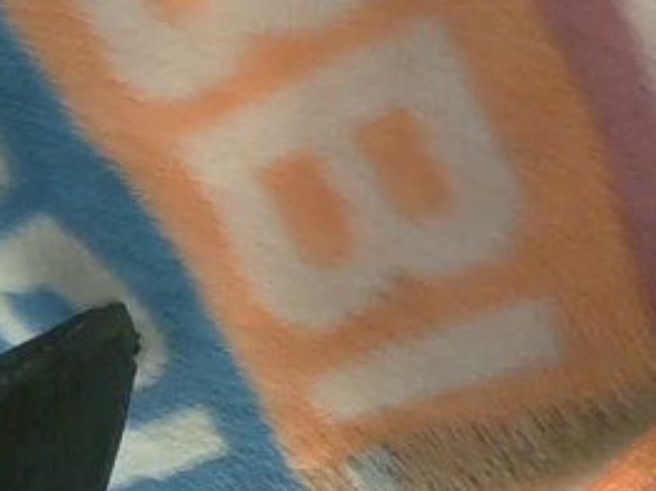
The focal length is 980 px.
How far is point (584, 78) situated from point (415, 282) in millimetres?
35

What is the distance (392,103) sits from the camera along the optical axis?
120 mm

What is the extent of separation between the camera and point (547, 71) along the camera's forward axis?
114 mm

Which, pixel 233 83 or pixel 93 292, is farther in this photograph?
pixel 93 292

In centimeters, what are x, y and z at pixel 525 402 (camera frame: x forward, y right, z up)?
(13.3, 2.7, -2.2)

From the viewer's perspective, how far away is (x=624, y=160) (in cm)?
11.7

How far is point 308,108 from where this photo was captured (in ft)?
0.403

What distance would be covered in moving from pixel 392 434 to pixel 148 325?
0.039 meters

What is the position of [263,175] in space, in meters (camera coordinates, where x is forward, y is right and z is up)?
(0.128, -0.008, 0.009)

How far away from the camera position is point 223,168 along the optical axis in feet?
0.424

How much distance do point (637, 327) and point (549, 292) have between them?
1.2 centimetres

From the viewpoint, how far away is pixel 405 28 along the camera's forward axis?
0.380 feet

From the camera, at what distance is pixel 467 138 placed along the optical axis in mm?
120

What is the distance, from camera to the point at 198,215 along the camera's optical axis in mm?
134

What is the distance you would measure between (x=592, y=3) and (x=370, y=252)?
43mm

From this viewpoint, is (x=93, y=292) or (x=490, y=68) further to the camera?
(x=93, y=292)

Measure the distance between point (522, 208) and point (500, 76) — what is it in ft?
0.057

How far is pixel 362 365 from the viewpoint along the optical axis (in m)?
0.138

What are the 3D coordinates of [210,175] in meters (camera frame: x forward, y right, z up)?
(0.130, -0.015, 0.009)

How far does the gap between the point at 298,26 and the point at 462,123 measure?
23mm
